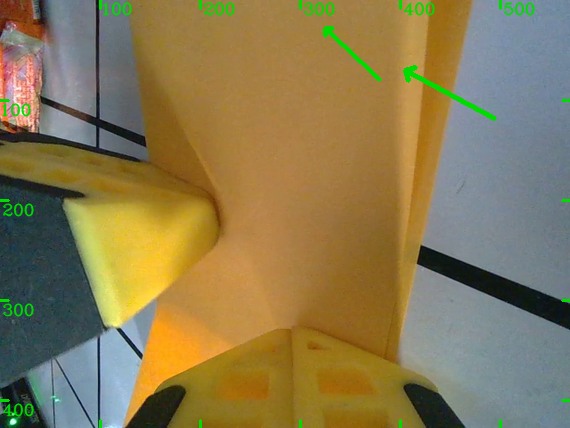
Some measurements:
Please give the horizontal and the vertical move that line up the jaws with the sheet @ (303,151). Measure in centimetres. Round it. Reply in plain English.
For a straight-on approach to the sheet @ (303,151), shift the end effector 0cm to the right and 5cm up.
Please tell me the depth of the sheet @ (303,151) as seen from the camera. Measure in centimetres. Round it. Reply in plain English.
The distance from the camera to the sheet @ (303,151) is 8cm.
